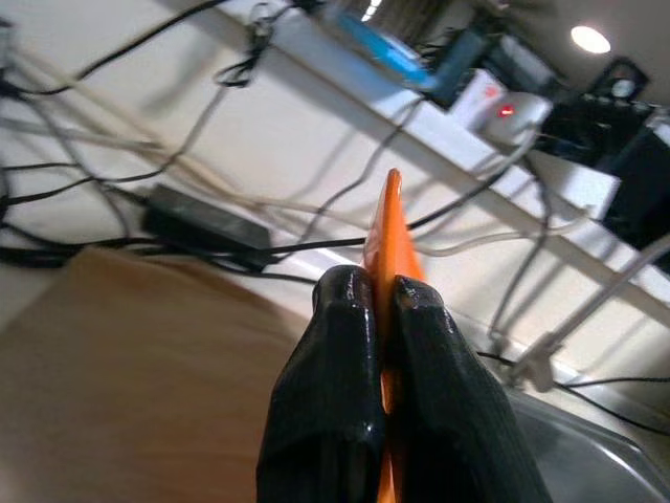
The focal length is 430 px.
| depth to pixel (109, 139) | 41.9 cm |
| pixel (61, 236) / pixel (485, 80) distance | 46.9 cm |
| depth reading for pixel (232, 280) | 41.7 cm |
